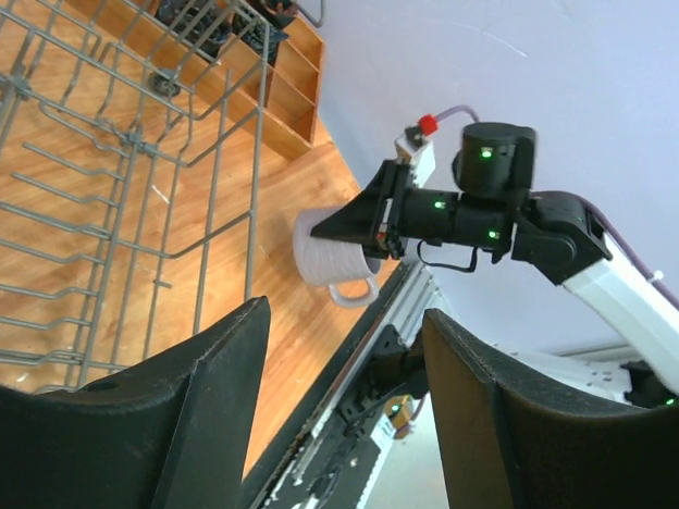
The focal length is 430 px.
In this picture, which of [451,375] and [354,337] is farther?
[354,337]

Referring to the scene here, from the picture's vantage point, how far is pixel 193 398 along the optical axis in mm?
77

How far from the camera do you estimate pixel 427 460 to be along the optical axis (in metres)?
0.69

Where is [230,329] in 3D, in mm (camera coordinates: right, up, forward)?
(-28, -19, 110)

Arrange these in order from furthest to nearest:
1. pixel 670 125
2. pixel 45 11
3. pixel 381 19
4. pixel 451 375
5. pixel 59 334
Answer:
pixel 381 19 → pixel 670 125 → pixel 45 11 → pixel 59 334 → pixel 451 375

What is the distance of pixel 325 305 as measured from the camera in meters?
0.62

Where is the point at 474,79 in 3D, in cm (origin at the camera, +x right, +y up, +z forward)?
(22.2, 28.6, 69.0)

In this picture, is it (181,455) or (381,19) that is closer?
(181,455)

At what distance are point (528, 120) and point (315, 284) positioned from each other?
458 millimetres

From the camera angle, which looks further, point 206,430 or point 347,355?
point 347,355

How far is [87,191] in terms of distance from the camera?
411 mm

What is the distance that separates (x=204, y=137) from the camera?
546 millimetres

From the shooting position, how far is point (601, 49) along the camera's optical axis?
0.60m

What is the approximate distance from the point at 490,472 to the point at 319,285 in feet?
1.43

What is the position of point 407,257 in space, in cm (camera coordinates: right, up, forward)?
(14.1, -0.6, 87.8)

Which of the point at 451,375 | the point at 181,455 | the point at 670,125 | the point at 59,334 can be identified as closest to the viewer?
the point at 181,455

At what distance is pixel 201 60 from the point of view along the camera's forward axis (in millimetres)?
514

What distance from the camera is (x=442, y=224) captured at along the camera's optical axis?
441 millimetres

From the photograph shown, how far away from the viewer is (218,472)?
0.305 feet

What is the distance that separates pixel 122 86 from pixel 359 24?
429 millimetres

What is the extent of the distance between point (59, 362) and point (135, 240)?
0.13 metres

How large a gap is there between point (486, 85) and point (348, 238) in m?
0.41

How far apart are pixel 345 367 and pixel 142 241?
1.069 feet
